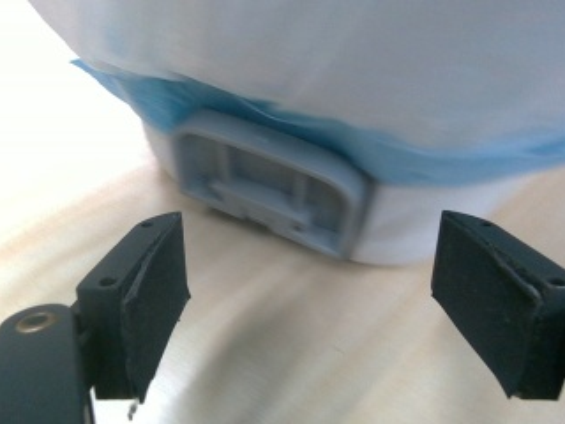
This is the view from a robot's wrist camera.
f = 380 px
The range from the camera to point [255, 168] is 143 millimeters.
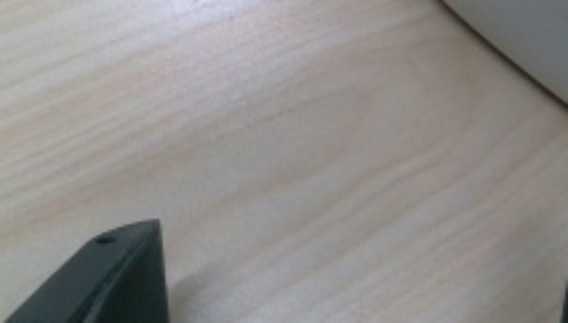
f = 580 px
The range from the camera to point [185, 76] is 145 millimeters.
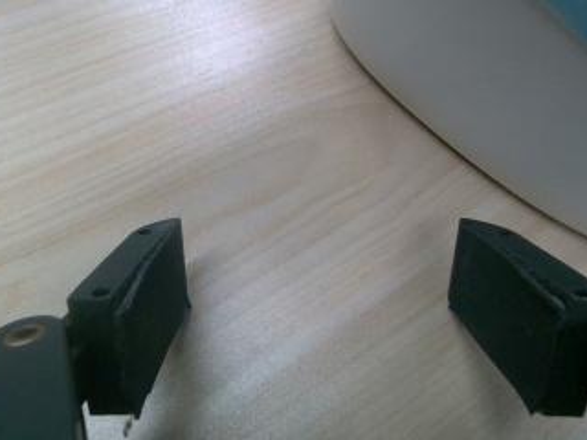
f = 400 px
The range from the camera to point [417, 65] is 142 millimeters.
